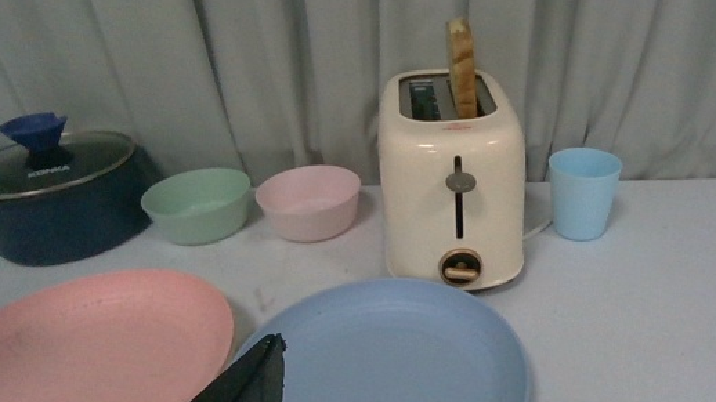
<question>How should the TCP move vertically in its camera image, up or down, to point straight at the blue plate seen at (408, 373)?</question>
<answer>Down.</answer>
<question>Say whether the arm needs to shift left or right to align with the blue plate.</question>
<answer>Left.</answer>
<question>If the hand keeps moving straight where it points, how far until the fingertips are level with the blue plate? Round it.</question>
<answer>Around 25 cm.</answer>
